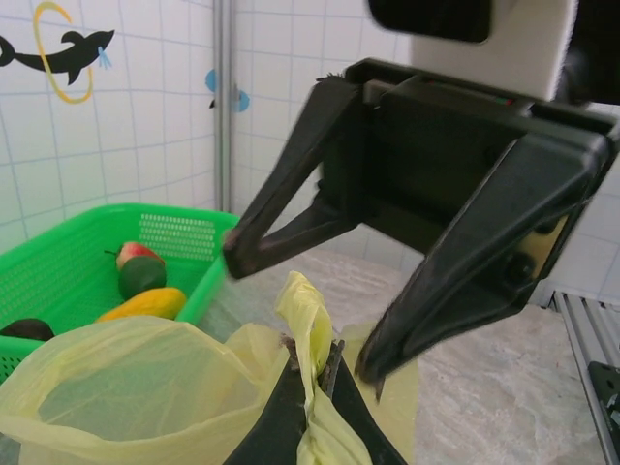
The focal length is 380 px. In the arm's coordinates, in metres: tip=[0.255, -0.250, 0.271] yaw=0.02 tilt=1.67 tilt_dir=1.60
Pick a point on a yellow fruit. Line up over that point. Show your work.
Yellow fruit: pixel (162, 302)
Going straight down, the gripper lands: below the image
Error right in the image ~ -0.176 m
Error up in the image ~ 0.340 m
Image right, in the arm's axes = (cos(yaw), sin(yaw)) = (cos(0.02), sin(0.02)) = (1.000, 0.020)
Image up, in the arm's axes = (-sin(yaw), cos(yaw)) = (-0.020, 1.000)
Move = error right * image right + error up * image up = -0.176 * (1.000, 0.020) + 0.340 * (-0.020, 1.000) = (-0.183, 0.336) m
New position = tip + move = (0.255, -0.250) + (-0.183, 0.336) = (0.072, 0.086) m
Length of the move = sqrt((-0.183)**2 + 0.336**2) = 0.383 m
Lined up before moving (within 0.02 m)? 0.383 >= 0.02, so no
